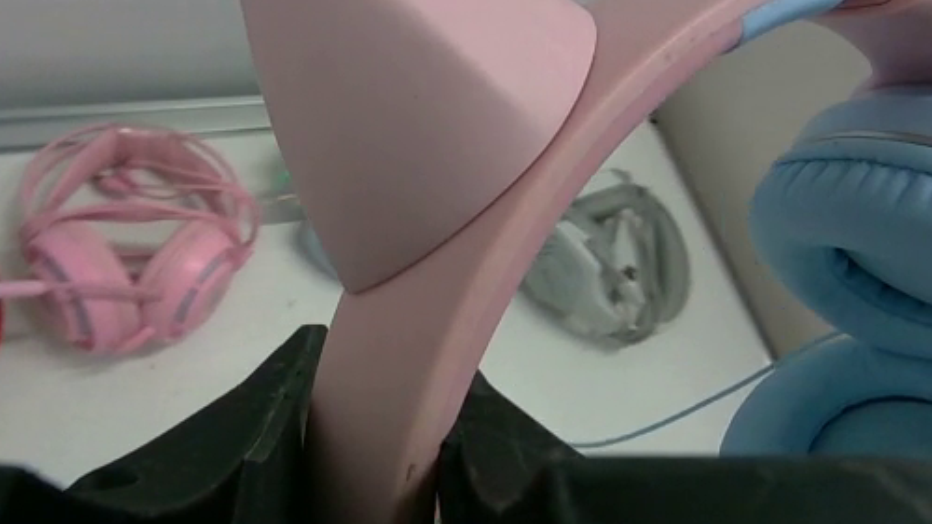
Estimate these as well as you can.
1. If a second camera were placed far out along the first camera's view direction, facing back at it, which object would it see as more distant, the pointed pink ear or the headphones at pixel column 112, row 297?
the pointed pink ear
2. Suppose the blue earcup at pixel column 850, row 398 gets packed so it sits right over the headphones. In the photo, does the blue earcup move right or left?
left
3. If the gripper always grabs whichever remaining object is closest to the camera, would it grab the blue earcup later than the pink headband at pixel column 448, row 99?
yes
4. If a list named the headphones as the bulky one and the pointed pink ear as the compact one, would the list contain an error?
no
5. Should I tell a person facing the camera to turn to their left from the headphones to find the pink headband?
yes
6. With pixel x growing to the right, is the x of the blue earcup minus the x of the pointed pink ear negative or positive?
positive
